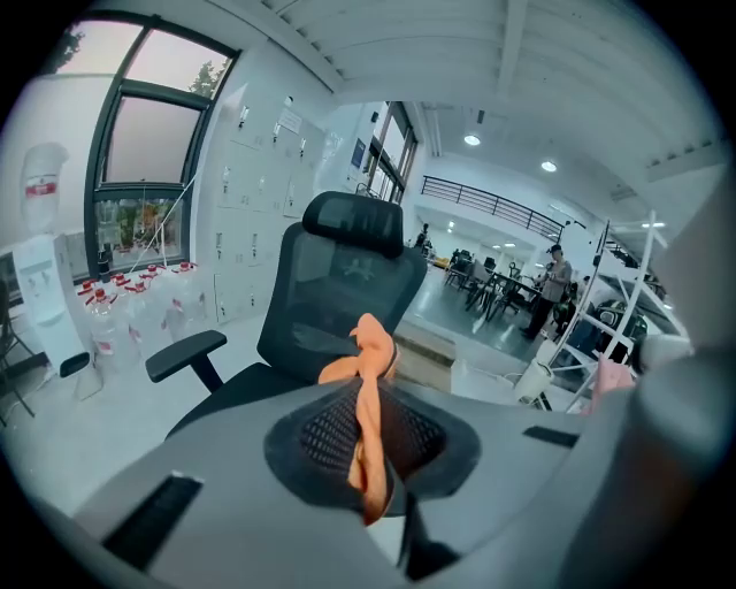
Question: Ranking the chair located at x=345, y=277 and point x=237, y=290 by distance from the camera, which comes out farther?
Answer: Point x=237, y=290

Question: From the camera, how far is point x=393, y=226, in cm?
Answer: ~50.2cm

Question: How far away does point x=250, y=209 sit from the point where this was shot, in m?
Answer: ~1.074m

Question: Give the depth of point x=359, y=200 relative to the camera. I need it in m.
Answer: ~0.536m

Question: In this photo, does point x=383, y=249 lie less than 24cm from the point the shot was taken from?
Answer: No

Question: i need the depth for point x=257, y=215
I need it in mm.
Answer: ~1147mm

